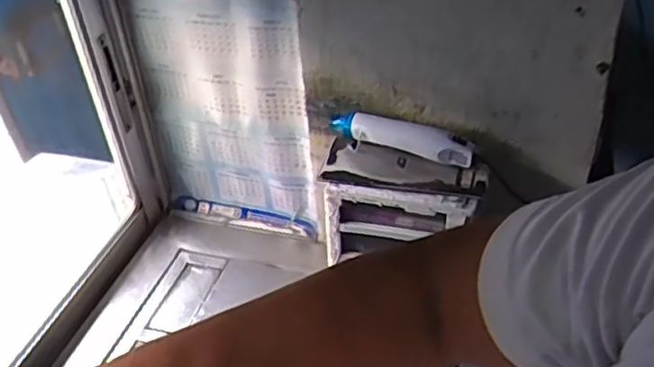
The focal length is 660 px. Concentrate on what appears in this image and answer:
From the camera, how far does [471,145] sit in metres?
0.914

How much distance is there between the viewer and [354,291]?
0.414 meters

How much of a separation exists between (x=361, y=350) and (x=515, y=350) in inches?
3.76

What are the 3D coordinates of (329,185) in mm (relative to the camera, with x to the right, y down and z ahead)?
(3, 3, 917)

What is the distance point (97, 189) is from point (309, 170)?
0.498 metres

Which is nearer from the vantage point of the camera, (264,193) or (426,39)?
(426,39)

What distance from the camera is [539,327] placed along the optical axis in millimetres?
342

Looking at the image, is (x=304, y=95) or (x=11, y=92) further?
(x=11, y=92)

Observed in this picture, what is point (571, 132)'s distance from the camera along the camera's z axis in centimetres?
92.1

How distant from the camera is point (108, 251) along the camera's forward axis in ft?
4.171

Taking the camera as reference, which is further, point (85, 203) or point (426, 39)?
point (85, 203)

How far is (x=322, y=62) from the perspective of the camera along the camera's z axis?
3.124 feet

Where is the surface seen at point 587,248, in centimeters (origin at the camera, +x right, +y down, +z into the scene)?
(12.7, 3.2, 31.8)

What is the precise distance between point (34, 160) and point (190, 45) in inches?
23.40

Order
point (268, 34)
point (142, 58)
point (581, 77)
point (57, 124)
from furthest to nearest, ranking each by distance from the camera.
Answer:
point (57, 124), point (142, 58), point (268, 34), point (581, 77)

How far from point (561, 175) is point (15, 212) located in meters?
1.097

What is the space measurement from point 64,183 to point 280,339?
1.100 meters

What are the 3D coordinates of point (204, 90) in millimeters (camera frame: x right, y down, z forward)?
(-207, -157, 1101)

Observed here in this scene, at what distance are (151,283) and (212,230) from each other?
0.153 m

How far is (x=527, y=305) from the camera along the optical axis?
1.129 ft

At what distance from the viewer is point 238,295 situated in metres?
1.098

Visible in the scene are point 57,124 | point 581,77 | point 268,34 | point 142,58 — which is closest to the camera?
point 581,77

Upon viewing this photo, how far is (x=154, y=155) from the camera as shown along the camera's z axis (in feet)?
3.935
